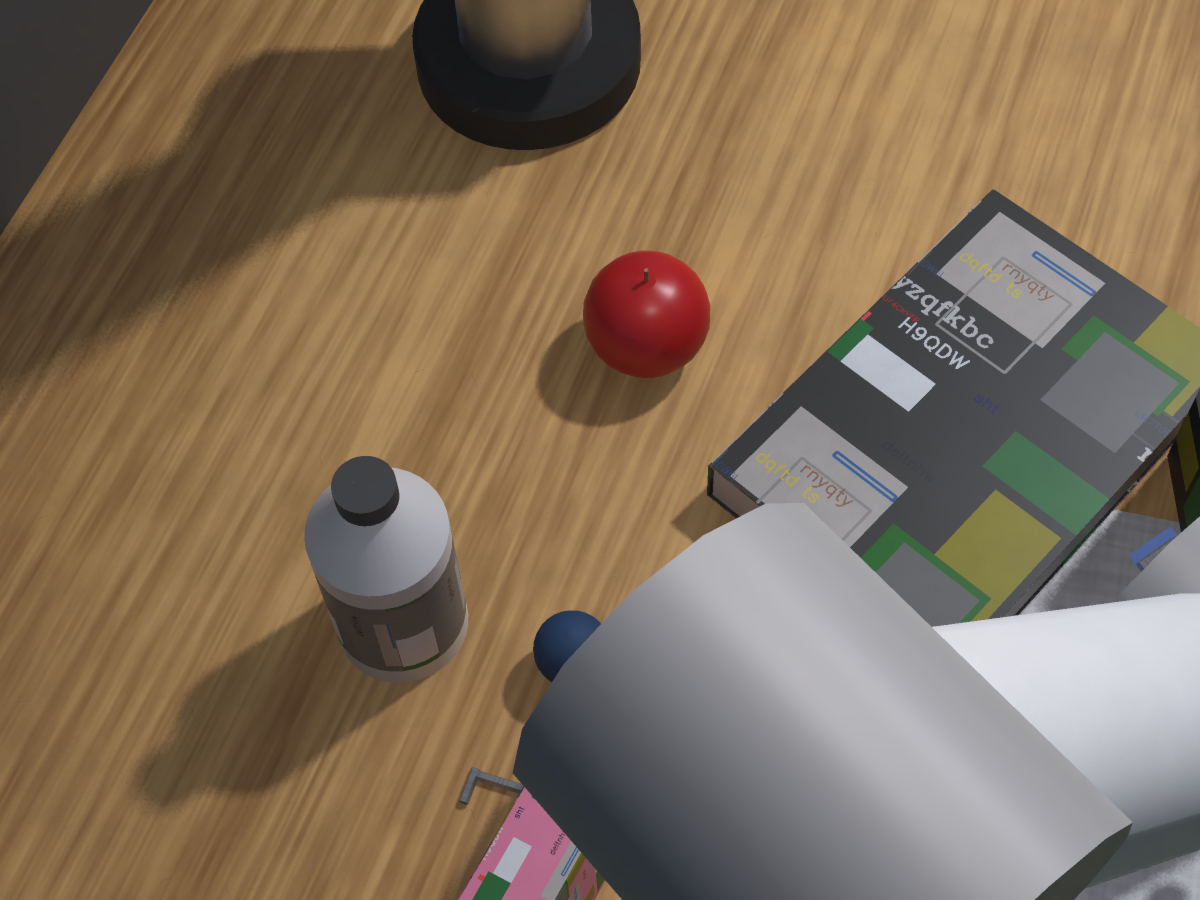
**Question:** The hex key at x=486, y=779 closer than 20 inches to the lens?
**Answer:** No.

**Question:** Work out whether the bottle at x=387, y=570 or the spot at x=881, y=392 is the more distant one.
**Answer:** The spot at x=881, y=392.

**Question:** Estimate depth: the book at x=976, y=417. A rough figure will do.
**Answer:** About 40 inches.

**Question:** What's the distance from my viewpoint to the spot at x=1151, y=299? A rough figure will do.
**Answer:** About 41 inches.

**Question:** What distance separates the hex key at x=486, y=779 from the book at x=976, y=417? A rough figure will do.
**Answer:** About 13 inches.

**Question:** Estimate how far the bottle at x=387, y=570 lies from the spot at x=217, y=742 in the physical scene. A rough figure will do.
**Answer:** About 6 inches.

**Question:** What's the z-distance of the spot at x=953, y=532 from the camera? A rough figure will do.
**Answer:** About 38 inches.

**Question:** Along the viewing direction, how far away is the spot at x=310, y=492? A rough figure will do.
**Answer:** About 41 inches.

